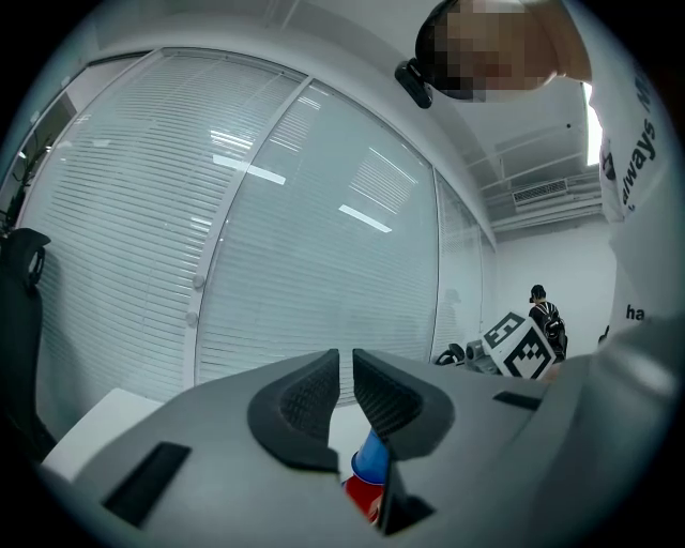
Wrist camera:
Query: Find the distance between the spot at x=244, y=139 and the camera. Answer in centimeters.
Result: It's roughly 41.7 cm from the lens.
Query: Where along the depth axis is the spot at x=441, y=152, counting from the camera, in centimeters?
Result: 123.2 cm, roughly.
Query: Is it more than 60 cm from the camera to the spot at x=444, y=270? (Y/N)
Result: Y.
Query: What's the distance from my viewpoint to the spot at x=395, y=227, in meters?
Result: That's 0.737 m.
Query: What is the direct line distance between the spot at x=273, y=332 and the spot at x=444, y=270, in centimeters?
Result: Estimated: 101.0 cm.
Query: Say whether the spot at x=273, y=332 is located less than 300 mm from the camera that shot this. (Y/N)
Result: N.
